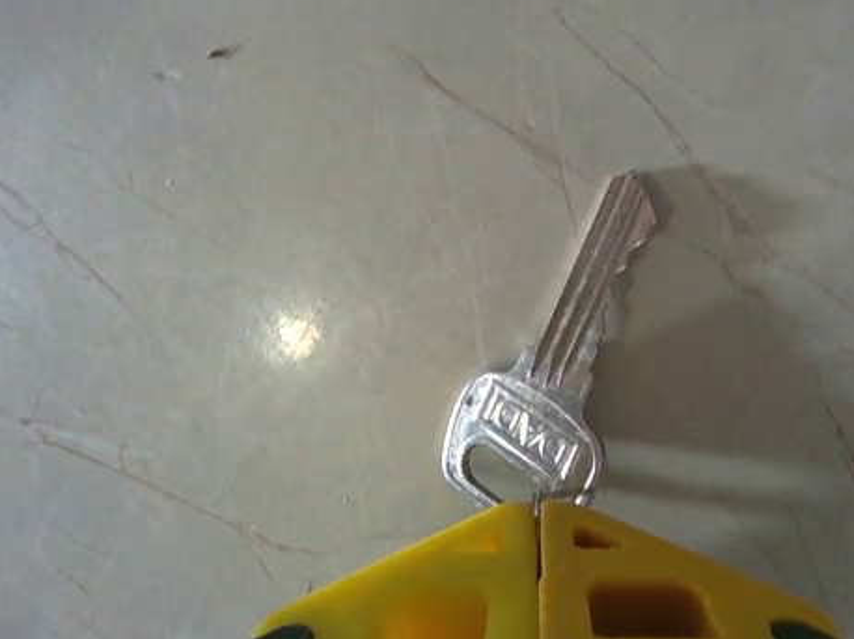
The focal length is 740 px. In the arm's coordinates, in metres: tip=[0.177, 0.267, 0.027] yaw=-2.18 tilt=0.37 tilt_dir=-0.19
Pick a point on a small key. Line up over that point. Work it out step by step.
Small key: at (521, 412)
Going straight down, the gripper lands at: (554, 495)
Offset right in the image ≈ -0.005 m
Offset up in the image ≈ 0.012 m
Image right, in the arm's axes = (cos(yaw), sin(yaw)) = (cos(-2.18), sin(-2.18)) = (-0.572, -0.820)
Image up, in the arm's axes = (-sin(yaw), cos(yaw)) = (0.820, -0.572)
Move = offset right · image right + offset up · image up = -0.005 · (-0.572, -0.820) + 0.012 · (0.820, -0.572) = (0.013, -0.003) m
Target = tip + move = (0.177, 0.267) + (0.013, -0.003) = (0.190, 0.264) m
Length of the move = √(0.013² + (-0.003)²) = 0.013 m
Lined up before moving (within 0.02 m)? 0.013 < 0.02, so yes
